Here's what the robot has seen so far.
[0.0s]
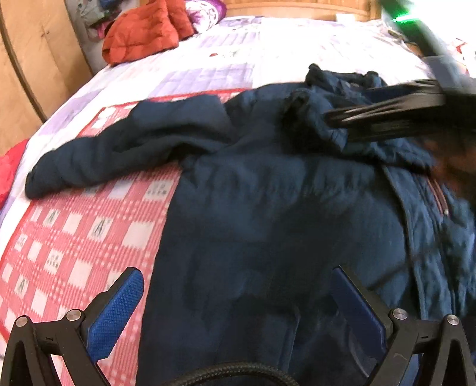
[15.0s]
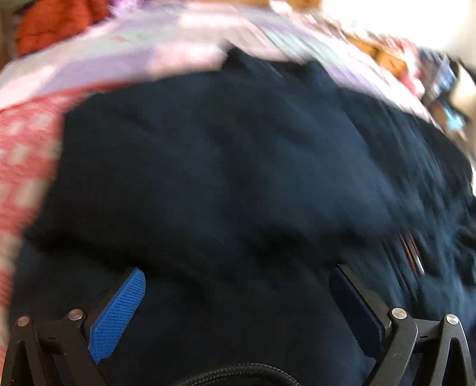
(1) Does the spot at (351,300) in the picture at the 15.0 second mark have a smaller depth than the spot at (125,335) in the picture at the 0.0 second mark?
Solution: yes
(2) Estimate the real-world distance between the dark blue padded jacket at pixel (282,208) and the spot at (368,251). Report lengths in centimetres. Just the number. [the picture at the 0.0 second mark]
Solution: 10.5
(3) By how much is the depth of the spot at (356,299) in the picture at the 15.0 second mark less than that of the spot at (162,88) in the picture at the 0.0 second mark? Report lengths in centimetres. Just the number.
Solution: 44.9
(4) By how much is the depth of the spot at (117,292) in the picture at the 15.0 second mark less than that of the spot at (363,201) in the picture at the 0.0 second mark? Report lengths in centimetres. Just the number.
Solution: 11.5
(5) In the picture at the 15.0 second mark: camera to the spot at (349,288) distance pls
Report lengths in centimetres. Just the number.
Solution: 7.7
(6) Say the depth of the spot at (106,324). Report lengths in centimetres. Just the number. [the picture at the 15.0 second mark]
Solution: 5.1
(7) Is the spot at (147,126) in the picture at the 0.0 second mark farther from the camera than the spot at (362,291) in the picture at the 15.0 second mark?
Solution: yes
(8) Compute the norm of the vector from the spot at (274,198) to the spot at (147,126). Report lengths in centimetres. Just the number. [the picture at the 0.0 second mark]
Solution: 22.6
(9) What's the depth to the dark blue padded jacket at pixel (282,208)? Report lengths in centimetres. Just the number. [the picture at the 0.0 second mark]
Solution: 20.5
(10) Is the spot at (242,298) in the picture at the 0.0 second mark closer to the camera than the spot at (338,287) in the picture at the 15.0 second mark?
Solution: no
